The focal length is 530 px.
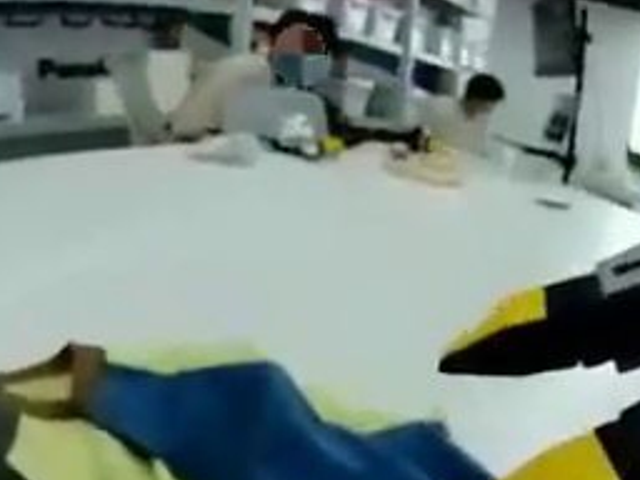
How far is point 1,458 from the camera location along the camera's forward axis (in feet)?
0.642

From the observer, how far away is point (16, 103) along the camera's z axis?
1.961 m

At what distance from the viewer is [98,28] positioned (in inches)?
98.89

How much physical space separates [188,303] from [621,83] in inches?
198.38

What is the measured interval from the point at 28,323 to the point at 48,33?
8.304 ft

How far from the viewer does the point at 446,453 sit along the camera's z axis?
0.243 meters

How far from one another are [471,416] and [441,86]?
4.829 meters

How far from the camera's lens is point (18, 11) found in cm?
214.9

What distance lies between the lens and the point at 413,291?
1.673 ft

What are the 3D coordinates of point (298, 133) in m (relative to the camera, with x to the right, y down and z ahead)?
(-0.041, -0.239, 1.186)

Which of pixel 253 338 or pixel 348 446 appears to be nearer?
pixel 348 446

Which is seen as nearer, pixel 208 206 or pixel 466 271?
pixel 466 271

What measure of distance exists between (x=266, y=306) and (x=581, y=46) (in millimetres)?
2022

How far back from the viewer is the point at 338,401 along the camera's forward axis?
0.960ft

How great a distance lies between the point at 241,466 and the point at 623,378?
380mm

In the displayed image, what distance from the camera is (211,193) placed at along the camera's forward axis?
0.749 metres

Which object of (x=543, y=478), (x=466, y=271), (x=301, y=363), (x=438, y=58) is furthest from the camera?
(x=438, y=58)

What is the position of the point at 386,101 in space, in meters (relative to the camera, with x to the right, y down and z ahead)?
(0.487, -0.973, 3.635)

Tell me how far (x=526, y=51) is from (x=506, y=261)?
517.4 centimetres

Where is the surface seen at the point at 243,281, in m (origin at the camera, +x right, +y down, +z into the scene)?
(-0.067, 0.036, 0.463)

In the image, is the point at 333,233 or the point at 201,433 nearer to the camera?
the point at 201,433

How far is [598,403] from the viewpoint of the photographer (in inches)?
14.47

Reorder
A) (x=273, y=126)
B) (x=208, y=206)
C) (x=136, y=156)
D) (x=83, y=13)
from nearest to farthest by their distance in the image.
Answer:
(x=208, y=206), (x=136, y=156), (x=273, y=126), (x=83, y=13)
